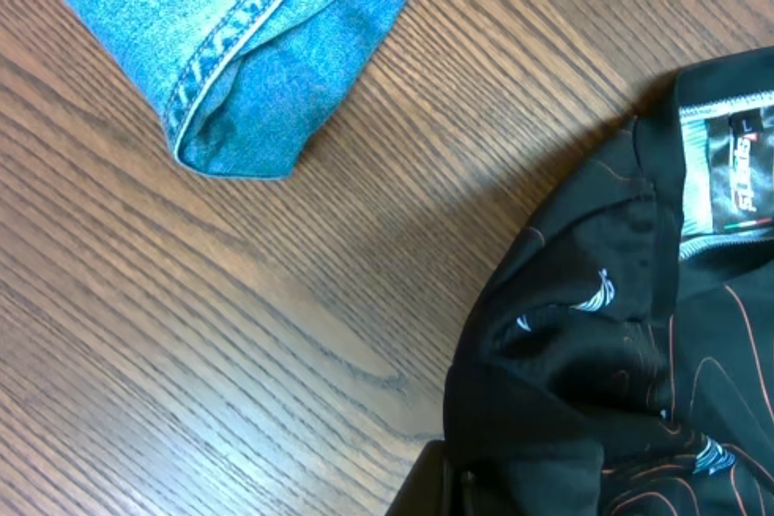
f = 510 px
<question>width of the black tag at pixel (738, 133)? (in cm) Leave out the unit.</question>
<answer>2.7</answer>
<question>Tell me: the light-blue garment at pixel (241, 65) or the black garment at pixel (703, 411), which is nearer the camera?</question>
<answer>light-blue garment</answer>
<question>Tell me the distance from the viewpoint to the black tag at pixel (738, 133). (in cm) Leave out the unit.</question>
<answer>21.8</answer>
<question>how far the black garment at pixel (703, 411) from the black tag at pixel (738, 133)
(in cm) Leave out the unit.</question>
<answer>12.4</answer>
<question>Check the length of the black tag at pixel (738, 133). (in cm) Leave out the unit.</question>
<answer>5.1</answer>
